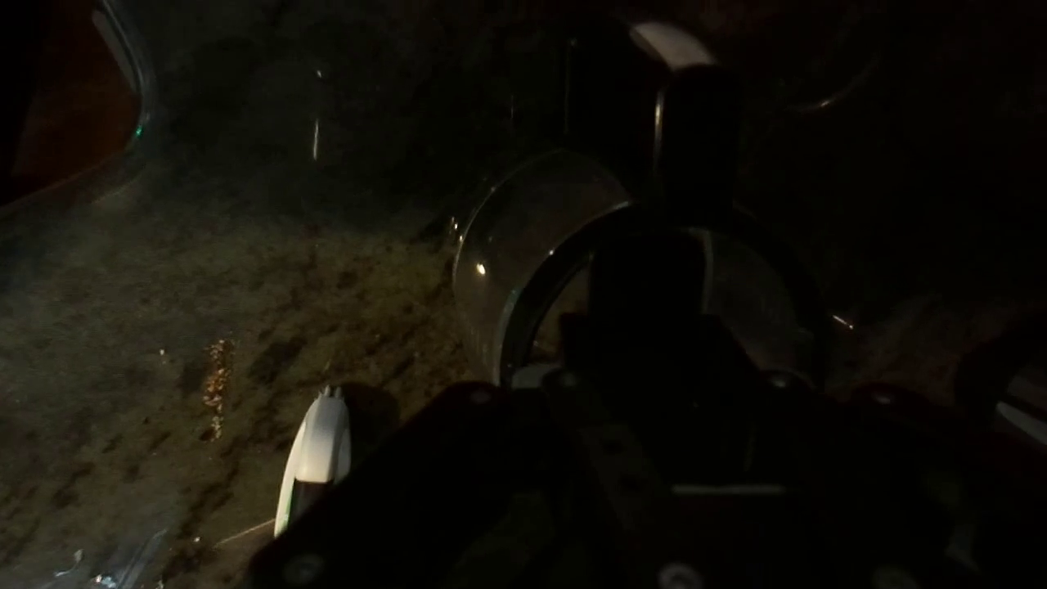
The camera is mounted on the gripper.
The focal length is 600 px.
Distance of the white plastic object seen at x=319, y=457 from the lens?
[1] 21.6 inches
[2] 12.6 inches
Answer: [2]
